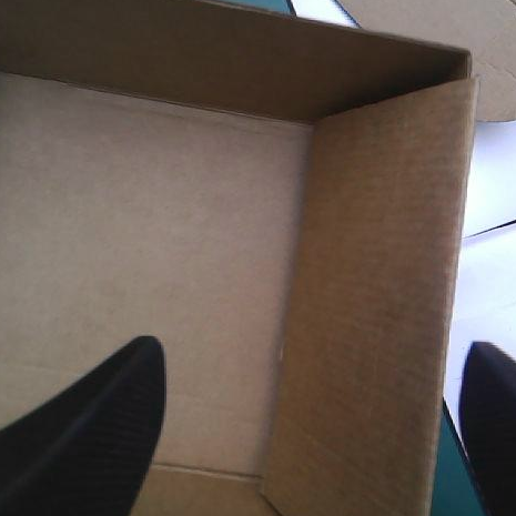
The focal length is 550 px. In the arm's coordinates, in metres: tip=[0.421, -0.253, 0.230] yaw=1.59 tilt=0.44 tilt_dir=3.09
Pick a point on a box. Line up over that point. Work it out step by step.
Box: at (225, 181)
Going straight down, the gripper lands at: (299, 325)
Error right in the image ≈ -0.038 m
Error up in the image ≈ 0.068 m
Image right, in the arm's axes = (cos(yaw), sin(yaw)) = (cos(1.59), sin(1.59)) = (-0.019, 1.000)
Image up, in the arm's axes = (-sin(yaw), cos(yaw)) = (-1.000, -0.019)
Move = error right * image right + error up * image up = -0.038 * (-0.019, 1.000) + 0.068 * (-1.000, -0.019) = (-0.067, -0.039) m
New position = tip + move = (0.421, -0.253) + (-0.067, -0.039) = (0.354, -0.292) m
Length of the move = sqrt((-0.067)^2 + (-0.039)^2) = 0.078 m
Already lined up (within 0.02 m)? 0.078 >= 0.02, so no
